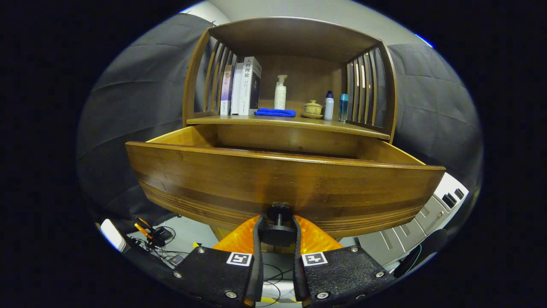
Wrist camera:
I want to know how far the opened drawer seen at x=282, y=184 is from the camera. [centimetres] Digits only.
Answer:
13.2
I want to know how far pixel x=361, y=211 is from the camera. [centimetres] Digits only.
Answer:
14.1
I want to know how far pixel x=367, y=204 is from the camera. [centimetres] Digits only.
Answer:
13.6
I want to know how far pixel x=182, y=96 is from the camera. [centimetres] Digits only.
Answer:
70.6
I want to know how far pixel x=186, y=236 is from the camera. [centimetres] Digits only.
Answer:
60.9
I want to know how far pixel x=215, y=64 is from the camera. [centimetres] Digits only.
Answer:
36.3
